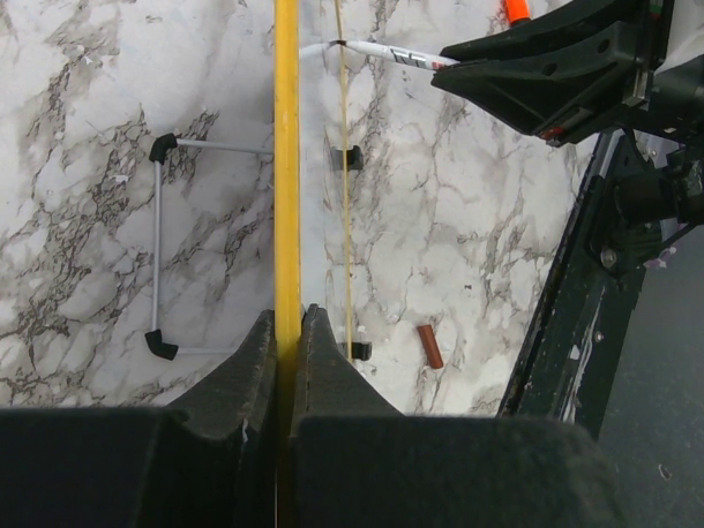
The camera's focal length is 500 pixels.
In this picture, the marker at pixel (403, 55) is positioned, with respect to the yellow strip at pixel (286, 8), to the right.
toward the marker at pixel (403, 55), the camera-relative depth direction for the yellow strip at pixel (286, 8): farther
